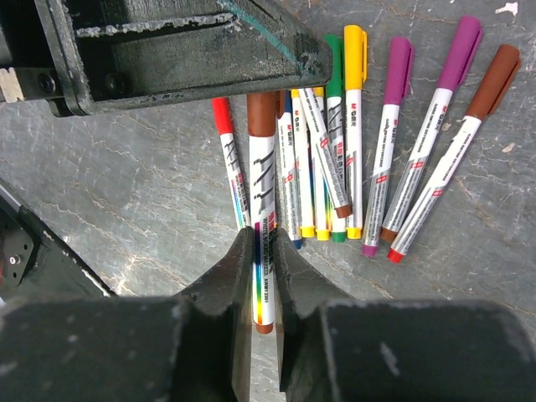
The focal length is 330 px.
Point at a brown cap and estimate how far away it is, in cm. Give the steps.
Pixel: (501, 71)
Edges: (483, 77), (507, 89)
Span in the image = sqrt((507 - 483)**2 + (89 - 77)**2) = 27 px
Real span ~ 1.5 cm
Distance = focal length * real span / span in the image = 330 * 1.5 / 27 = 18.3 cm
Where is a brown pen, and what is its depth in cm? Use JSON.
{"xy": [261, 104], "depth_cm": 12.2}
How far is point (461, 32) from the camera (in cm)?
18.8
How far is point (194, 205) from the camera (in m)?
0.278
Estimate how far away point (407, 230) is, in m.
0.206
